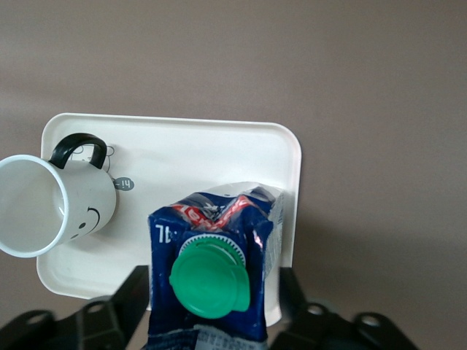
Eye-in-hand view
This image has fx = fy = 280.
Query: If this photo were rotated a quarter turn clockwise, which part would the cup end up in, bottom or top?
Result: top
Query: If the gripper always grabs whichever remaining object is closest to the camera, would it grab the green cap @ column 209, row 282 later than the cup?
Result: no
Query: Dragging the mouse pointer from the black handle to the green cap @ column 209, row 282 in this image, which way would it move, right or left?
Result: right
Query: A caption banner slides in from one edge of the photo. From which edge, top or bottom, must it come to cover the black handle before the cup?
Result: top
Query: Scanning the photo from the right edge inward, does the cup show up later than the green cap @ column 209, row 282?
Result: yes
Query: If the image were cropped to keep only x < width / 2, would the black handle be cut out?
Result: no
